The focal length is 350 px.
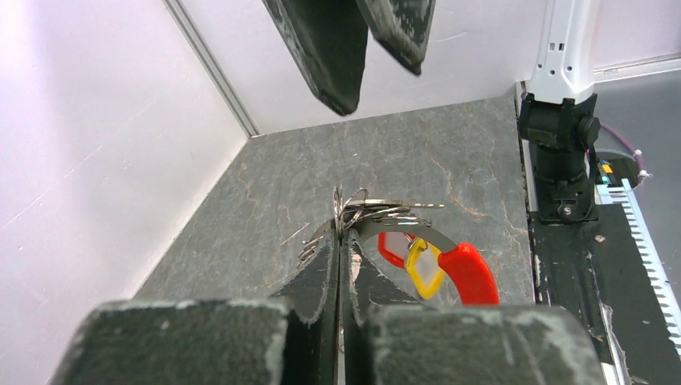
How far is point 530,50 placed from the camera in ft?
2.308

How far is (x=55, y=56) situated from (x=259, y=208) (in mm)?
453

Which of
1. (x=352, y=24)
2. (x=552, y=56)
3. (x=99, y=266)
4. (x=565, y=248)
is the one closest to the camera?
(x=352, y=24)

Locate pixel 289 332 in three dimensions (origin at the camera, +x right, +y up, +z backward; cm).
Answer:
(-0.6, -1.5, -3.6)

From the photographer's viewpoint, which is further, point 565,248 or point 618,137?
point 618,137

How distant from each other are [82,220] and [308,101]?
57.3 cm

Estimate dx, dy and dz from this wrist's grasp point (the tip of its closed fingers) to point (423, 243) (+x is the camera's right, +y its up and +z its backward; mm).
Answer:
(38, -5, -12)

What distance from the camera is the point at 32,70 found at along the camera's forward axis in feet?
1.909

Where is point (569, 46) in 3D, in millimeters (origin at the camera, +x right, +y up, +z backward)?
(253, 167, -389)

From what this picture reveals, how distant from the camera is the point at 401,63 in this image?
0.083 m

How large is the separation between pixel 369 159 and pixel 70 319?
24.74 inches

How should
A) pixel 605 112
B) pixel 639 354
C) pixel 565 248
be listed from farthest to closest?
pixel 605 112
pixel 565 248
pixel 639 354

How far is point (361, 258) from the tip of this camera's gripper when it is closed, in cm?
4.1

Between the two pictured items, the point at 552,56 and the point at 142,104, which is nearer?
the point at 552,56

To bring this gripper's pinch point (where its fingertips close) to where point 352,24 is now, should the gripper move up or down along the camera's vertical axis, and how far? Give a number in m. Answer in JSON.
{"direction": "up", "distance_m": 0.075}

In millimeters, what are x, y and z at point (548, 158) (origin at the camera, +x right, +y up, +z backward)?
(287, 50, -490)

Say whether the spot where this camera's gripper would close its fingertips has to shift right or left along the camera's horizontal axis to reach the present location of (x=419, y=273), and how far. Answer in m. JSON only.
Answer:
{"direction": "right", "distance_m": 0.039}

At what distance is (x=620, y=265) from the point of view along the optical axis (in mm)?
407

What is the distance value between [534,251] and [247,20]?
0.775 meters

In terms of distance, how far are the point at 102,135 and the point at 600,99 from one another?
37.28 inches

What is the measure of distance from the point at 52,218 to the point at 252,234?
1.109ft

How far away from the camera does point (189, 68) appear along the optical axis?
2.872ft

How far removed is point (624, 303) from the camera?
1.236 ft

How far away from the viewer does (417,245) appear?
162 mm

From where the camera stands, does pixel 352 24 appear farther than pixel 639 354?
No

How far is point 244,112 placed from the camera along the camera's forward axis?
1014 millimetres

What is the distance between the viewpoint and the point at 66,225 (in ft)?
2.004
